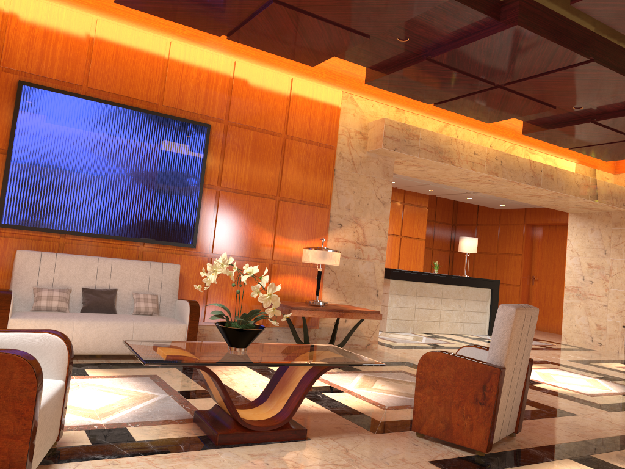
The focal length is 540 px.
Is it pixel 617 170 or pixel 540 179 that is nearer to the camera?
pixel 540 179

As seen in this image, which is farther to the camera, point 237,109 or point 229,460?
point 237,109

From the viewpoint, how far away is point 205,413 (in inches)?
138

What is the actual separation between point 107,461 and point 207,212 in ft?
12.6

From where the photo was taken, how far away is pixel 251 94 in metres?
6.67

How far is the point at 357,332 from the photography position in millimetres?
7466

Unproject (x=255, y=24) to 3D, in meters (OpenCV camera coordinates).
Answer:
(-0.54, -1.78, 5.13)

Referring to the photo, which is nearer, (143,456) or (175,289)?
(143,456)

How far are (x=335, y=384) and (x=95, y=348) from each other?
7.35 ft

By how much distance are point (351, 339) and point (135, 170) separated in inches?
143

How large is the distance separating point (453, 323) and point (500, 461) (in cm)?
747

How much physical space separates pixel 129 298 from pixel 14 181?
5.21ft

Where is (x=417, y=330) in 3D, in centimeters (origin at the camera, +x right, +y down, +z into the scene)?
(196, 220, 1012)

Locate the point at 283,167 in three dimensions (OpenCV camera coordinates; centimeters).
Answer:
(-37, -57, 688)

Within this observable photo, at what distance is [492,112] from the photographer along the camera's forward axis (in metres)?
7.05

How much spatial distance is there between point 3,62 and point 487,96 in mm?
5252

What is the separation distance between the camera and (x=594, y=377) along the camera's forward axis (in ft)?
23.1

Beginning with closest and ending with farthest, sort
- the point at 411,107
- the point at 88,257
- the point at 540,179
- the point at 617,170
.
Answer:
the point at 88,257, the point at 411,107, the point at 540,179, the point at 617,170

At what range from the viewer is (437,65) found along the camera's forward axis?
565 cm

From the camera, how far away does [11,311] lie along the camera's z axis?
184 inches

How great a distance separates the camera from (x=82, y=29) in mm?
5675

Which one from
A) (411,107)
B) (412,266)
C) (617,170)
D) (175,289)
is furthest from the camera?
(412,266)

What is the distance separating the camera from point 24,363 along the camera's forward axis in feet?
7.34
